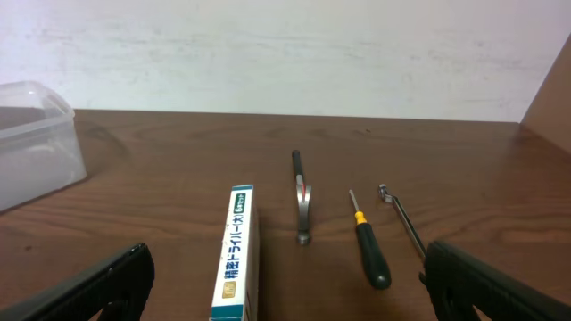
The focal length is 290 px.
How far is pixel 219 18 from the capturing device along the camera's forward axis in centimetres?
51.7

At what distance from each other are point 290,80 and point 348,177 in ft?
0.83

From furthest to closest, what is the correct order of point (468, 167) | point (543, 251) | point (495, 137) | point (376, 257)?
point (495, 137), point (468, 167), point (543, 251), point (376, 257)

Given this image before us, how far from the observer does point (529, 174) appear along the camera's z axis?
45.9 cm

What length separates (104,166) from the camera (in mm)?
428

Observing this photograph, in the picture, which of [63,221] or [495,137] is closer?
[63,221]

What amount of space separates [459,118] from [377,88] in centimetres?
20.5

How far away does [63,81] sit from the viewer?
22.53 inches

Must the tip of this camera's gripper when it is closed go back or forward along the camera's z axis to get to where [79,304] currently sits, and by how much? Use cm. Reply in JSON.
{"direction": "back", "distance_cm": 3.1}

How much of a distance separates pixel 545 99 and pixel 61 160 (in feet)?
2.79

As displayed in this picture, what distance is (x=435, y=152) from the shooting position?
509 mm

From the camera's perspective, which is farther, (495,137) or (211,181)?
(495,137)

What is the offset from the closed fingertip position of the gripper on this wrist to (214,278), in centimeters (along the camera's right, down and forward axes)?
(-6.5, 8.0, 18.2)

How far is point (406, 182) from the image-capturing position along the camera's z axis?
0.42 metres

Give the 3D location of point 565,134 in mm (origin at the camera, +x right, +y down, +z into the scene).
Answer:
(533, -47, 542)

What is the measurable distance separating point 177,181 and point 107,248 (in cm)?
12.6

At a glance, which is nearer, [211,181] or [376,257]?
[376,257]

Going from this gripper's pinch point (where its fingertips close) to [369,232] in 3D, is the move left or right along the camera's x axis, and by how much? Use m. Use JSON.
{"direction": "right", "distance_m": 0.095}

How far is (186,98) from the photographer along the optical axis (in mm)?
596

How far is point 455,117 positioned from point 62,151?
711mm

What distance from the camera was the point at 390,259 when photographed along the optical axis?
303 mm

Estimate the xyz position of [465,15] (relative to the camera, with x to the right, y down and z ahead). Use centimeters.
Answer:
(33.2, -26.1, 52.1)

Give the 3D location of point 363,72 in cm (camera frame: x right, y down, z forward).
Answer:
(16.1, -17.3, 57.5)

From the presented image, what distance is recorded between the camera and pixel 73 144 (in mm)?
356

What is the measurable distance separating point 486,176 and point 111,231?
1.734ft

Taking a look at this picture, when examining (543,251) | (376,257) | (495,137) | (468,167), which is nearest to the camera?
(376,257)

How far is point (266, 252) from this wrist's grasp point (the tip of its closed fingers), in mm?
220
